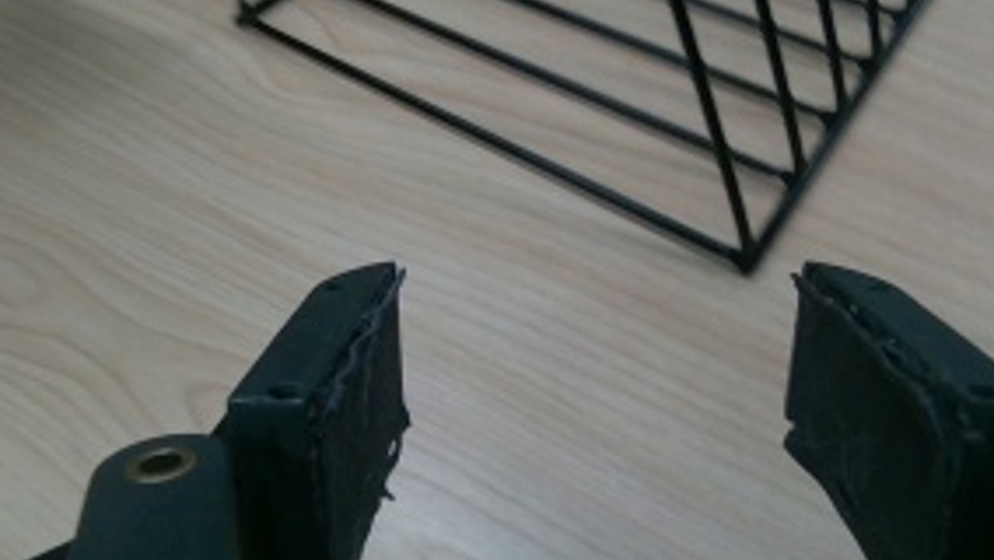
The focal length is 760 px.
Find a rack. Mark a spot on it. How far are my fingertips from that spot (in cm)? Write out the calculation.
Where the fingertips would meet: pixel (593, 327), depth ≈ 11.2 cm
Rack: pixel (631, 5), depth ≈ 26.2 cm
Forward = object depth − fingertip depth = 26.2 − 11.2 = 15.0 cm
Right of the fingertips ≈ 2.5 cm
Down from the fingertips ≈ -10.0 cm
Total distance = √(forward² + right² + down²) = √(15.0² + 2.5² + (-10.0)²) = 18.2 cm
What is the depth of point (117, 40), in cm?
25.7
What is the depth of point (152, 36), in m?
0.258
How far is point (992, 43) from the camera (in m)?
0.248
